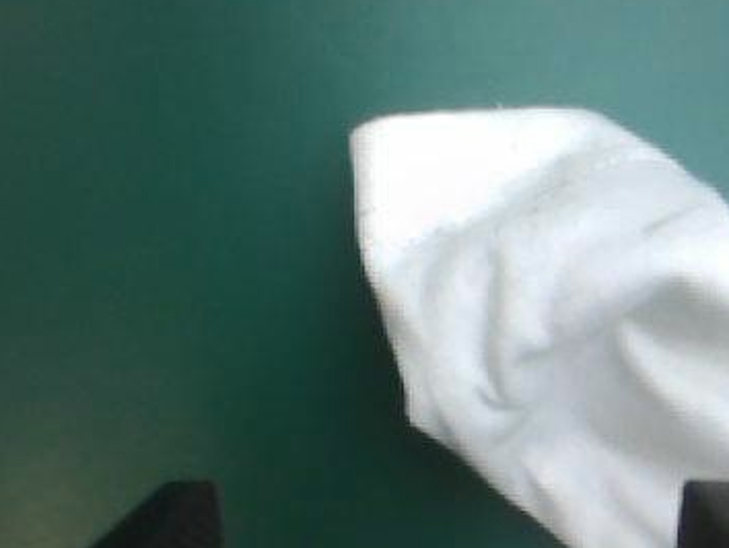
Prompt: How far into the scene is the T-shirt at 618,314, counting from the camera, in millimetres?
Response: approx. 173 millimetres

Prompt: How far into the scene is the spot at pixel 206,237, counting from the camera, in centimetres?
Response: approx. 18.6 centimetres

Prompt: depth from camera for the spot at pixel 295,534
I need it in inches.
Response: approx. 7.3 inches

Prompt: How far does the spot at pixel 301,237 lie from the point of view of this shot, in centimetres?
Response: approx. 18.4 centimetres

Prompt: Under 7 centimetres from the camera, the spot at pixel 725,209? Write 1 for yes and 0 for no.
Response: 0

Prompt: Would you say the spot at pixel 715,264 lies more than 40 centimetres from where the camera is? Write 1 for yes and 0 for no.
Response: 0

